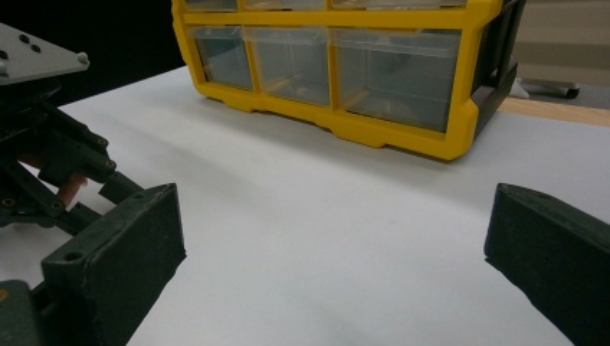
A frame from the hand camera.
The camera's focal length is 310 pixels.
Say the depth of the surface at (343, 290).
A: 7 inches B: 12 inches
A
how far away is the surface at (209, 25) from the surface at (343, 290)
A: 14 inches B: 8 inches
A
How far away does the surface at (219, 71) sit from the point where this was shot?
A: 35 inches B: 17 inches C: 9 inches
B
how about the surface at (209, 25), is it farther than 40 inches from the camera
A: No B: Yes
A
